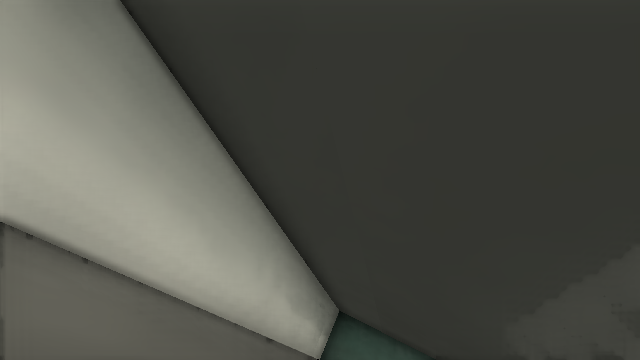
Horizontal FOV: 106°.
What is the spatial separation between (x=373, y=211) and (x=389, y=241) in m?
0.037

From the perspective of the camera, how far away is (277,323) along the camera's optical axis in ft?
1.028

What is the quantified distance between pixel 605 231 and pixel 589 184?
0.027 m

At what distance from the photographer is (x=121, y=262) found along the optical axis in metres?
0.140

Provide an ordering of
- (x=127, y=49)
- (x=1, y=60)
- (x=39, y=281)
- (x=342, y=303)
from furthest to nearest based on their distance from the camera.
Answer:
(x=342, y=303)
(x=127, y=49)
(x=1, y=60)
(x=39, y=281)

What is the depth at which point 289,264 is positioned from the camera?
12.15 inches

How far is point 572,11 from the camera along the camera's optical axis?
0.176 feet

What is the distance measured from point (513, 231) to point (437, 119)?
7.1 centimetres

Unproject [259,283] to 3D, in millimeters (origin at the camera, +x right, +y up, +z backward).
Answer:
(-65, -112, -261)

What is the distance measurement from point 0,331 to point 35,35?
11.8cm

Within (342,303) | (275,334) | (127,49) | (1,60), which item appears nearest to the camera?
(1,60)

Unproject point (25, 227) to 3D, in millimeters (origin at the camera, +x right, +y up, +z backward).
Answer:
(-127, -21, -104)

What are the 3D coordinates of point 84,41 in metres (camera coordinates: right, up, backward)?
(-0.105, 0.062, -0.108)

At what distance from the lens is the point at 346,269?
0.919 feet

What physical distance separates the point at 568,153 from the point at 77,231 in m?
0.206

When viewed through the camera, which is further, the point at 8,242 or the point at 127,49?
the point at 127,49

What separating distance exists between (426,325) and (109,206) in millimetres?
347

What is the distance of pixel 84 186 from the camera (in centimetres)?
11.9

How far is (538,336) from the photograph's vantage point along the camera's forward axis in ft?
0.602

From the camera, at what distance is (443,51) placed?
71 millimetres

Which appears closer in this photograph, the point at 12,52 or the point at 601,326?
the point at 12,52

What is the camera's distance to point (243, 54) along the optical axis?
10.6cm

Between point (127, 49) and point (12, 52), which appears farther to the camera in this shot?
point (127, 49)
